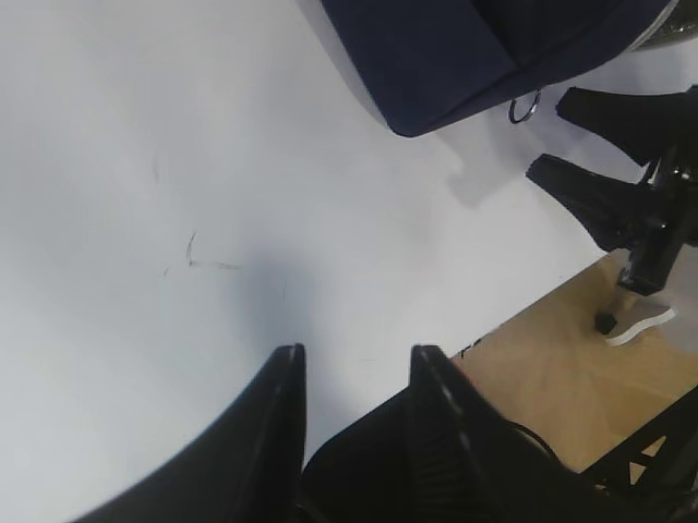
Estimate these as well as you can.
| the floor seen at (589,361) depth (centimeters) | 147.5 |
| depth order point (405,63) vs point (455,351) - farther | point (455,351) |
| deeper of point (227,321) and point (550,107) | point (550,107) |
| farther of point (545,44) and point (488,132) | point (488,132) |
